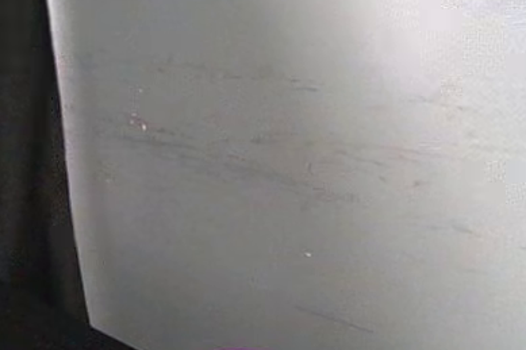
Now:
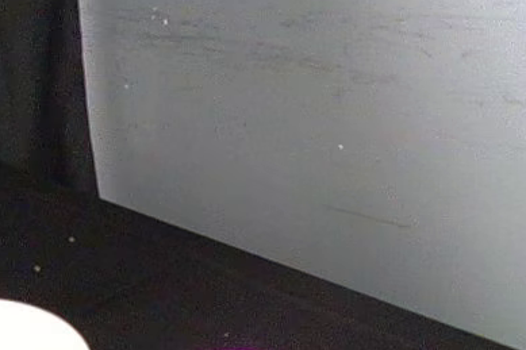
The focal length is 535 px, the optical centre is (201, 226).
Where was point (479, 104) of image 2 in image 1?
[432, 229]
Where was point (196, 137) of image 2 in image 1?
[174, 234]
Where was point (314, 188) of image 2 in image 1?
[285, 290]
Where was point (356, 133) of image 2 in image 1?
[322, 244]
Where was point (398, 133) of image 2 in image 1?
[360, 247]
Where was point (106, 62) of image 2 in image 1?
[88, 158]
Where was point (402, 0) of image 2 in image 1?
[359, 131]
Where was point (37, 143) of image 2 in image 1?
[23, 237]
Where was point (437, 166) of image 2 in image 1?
[396, 281]
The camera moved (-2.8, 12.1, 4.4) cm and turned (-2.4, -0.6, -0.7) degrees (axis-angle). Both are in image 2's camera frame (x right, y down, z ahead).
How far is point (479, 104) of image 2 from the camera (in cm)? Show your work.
In image 1: (432, 229)
Lens distortion: small
Without the rotation = (432, 229) rotated by (2.4, 0.6, 0.7) degrees = (439, 209)
Disparity in y = 209 − 104 = 105 px
Pixels from centre = 209 − 226 = -17 px
Depth = (focal length × move down − pixels from centre × move ahead) ÷ disparity = (535 × 12.1 − (-17) × 4.4) ÷ 105 = (6473.5 − (-74.8)) ÷ 105 = 6548.3 ÷ 105 = 62.4 cm
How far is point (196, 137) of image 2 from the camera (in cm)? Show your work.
In image 1: (174, 234)
Lens distortion: small
Without the rotation = (174, 234) rotated by (2.4, 0.6, 0.7) degrees = (180, 211)
Disparity in y = 211 − 137 = 74 px
Pixels from centre = 211 − 226 = -15 px
Depth = (focal length × move down − pixels from centre × move ahead) ÷ disparity = (535 × 12.1 − (-15) × 4.4) ÷ 74 = (6473.5 − (-66)) ÷ 74 = 6539.5 ÷ 74 = 88.4 cm
